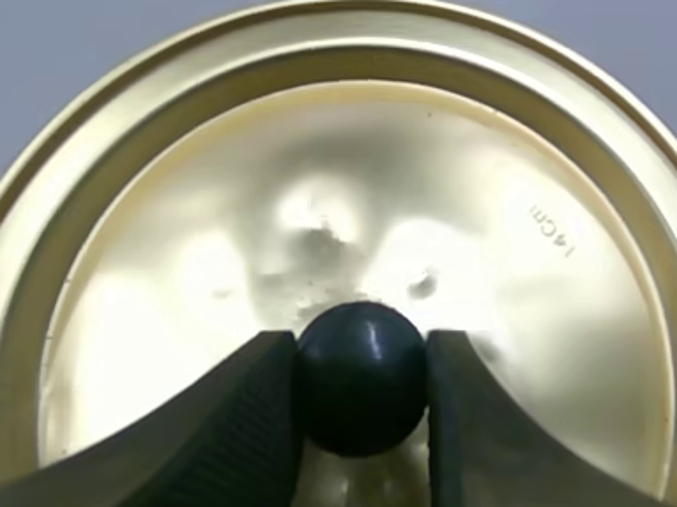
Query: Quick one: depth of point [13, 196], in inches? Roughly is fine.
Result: The camera is 6in from point [13, 196].
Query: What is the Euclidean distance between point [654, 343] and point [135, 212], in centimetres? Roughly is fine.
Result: It's about 12cm.
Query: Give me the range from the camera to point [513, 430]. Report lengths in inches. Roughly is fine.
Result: Estimated at 3in.
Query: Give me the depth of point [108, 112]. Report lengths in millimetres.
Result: 157mm from the camera.
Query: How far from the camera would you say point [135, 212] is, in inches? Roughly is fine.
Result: Its depth is about 6in.
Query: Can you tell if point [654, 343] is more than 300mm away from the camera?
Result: no
